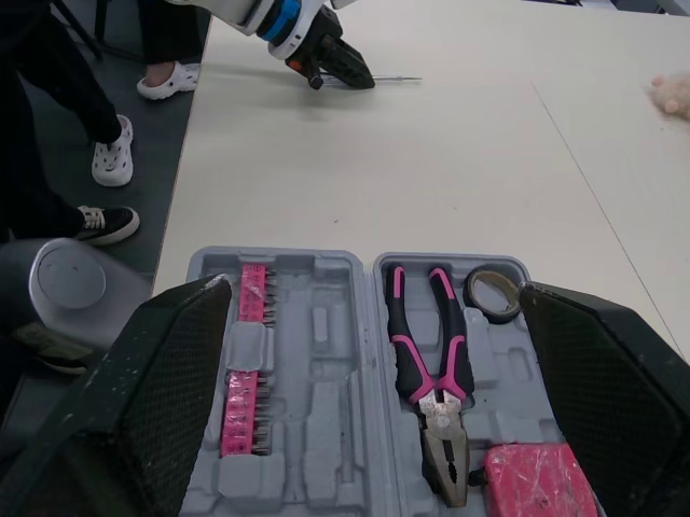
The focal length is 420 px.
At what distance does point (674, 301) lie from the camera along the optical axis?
345mm

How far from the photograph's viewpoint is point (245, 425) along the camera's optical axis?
0.232 metres

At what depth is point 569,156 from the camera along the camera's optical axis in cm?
43.9

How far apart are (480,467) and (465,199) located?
22.3 centimetres

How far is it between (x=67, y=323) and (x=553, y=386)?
370 millimetres

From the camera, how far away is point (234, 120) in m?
0.404

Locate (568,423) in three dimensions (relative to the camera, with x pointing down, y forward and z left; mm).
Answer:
(32, 81, -43)

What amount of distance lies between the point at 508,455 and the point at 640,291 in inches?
8.07

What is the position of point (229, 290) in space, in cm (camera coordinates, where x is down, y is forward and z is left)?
(0.7, 10.0, 2.8)

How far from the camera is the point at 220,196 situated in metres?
0.348

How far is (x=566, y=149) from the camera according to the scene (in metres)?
0.446

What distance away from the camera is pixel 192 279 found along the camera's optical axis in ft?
0.930

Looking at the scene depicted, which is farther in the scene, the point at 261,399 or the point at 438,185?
the point at 438,185

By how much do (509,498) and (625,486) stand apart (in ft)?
0.626

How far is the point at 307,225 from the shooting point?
1.107 feet

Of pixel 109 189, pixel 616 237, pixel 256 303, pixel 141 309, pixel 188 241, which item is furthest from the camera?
pixel 109 189

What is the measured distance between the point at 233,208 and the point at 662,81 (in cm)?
54.3

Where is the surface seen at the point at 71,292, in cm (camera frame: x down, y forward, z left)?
(2.6, 34.4, 22.7)

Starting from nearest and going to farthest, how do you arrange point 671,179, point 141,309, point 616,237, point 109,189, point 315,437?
point 141,309, point 315,437, point 616,237, point 671,179, point 109,189

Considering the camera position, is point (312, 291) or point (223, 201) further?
point (223, 201)

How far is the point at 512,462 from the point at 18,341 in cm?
37.3

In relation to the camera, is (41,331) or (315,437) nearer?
(315,437)

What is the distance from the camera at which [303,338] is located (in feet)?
0.895
